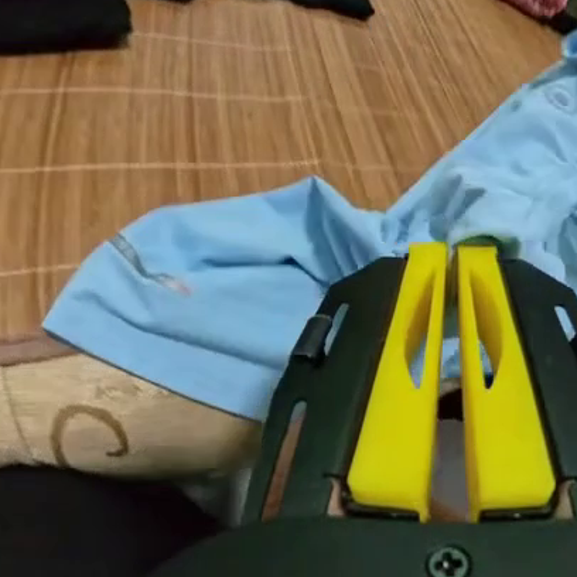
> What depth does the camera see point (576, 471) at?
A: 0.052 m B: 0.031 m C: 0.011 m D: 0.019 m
A
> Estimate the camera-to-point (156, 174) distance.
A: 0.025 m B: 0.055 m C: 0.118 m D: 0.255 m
D
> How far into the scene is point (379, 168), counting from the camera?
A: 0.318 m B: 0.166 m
A
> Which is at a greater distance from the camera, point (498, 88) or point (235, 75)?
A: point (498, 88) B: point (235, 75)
A
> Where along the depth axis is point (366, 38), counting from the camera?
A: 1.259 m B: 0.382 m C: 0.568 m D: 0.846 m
B
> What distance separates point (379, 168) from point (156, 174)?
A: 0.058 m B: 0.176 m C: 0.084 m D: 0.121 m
B
